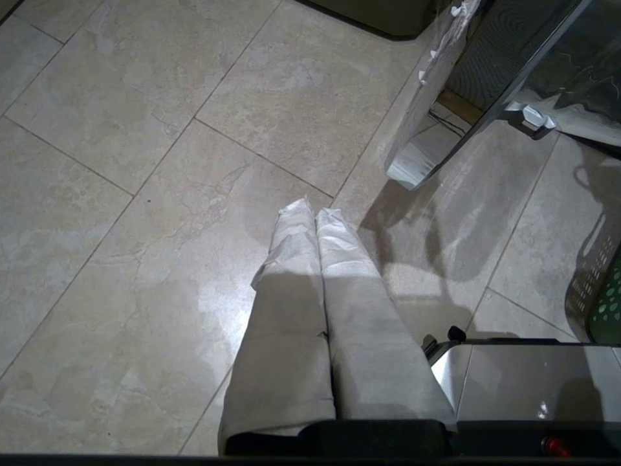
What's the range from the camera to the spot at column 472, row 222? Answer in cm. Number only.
85.3
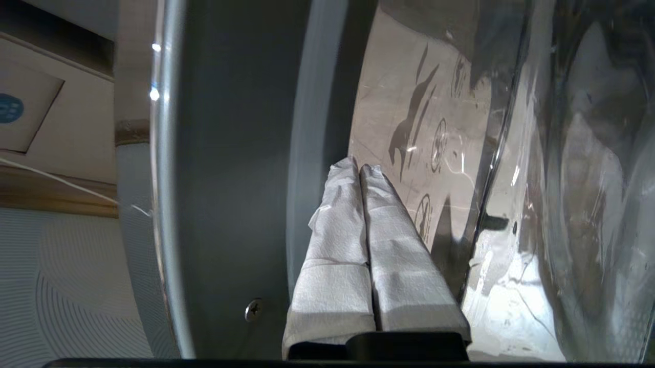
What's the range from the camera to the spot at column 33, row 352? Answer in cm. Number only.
78.1
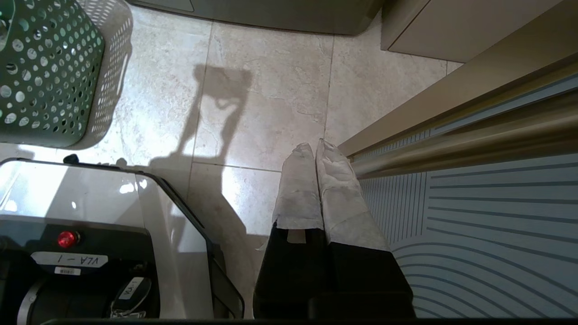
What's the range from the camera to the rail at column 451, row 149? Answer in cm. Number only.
18.3
